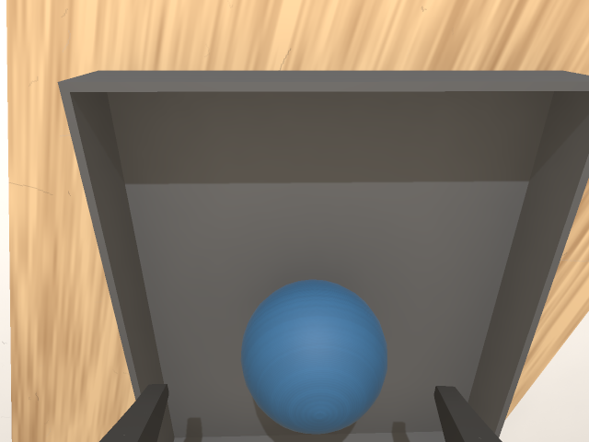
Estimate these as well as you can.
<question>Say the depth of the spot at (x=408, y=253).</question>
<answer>0.174 m</answer>
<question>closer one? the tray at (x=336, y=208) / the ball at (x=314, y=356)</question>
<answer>the ball</answer>
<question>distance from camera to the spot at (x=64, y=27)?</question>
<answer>0.134 m</answer>
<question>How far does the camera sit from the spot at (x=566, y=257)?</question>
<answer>0.181 m</answer>
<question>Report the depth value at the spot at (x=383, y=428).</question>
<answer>0.224 m</answer>
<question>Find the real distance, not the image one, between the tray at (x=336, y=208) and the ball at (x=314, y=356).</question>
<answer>0.059 m</answer>
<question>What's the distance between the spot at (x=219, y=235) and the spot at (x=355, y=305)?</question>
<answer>0.062 m</answer>
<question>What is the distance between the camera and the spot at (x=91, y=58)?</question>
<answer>0.139 m</answer>
